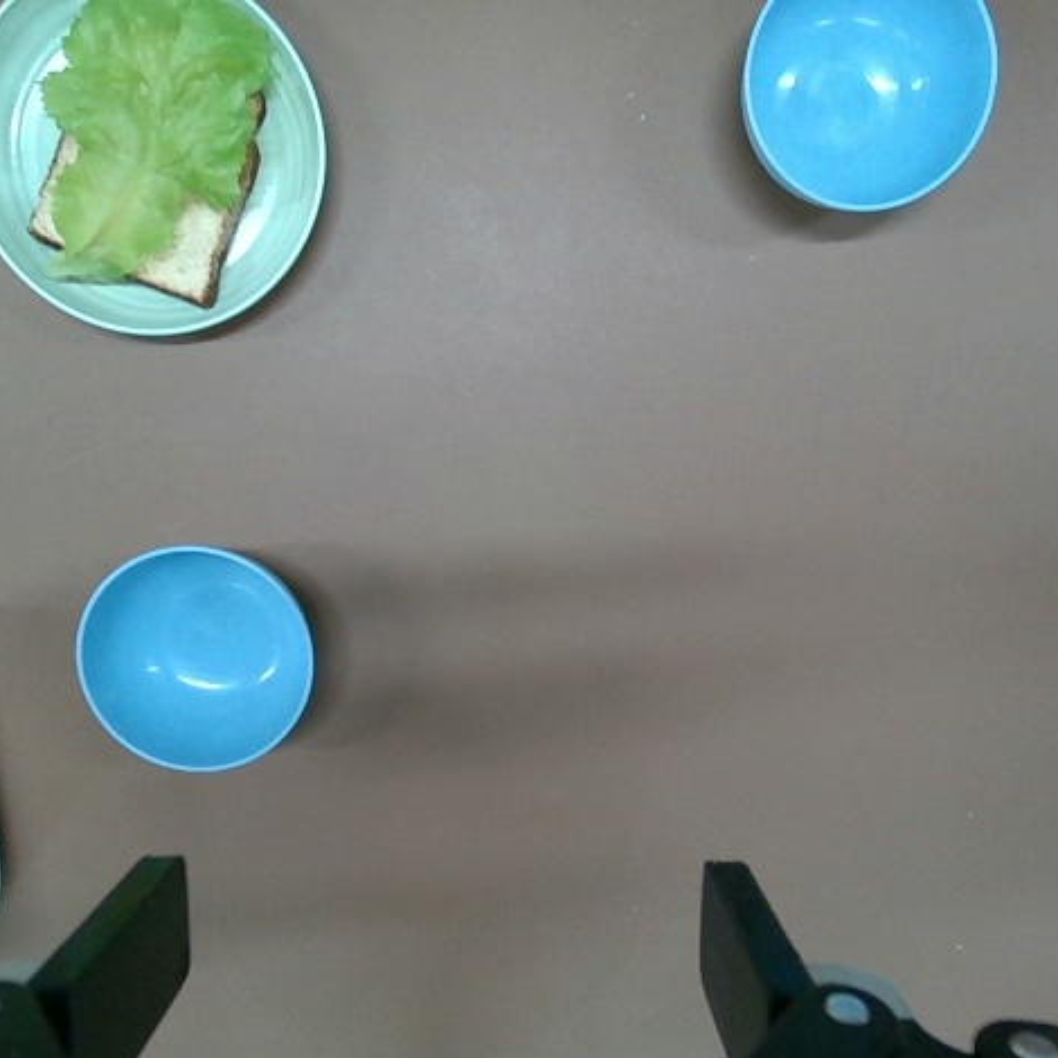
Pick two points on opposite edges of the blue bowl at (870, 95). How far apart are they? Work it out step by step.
Actual size ≈ 13.0 cm
Edges: (743, 105), (991, 105)
Size in pixels = 991 - 743 = 248 px
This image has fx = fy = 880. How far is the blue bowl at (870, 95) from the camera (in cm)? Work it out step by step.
Depth = focal length × actual size / size in pixels = 880 × 13.0 / 248 = 46.1 cm
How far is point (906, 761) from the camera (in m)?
0.577
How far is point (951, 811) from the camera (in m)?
0.584
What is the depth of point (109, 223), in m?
0.474
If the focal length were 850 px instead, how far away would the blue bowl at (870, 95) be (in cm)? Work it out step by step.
Depth = focal length × actual size / size in pixels = 850 × 13.0 / 248 = 44.6 cm
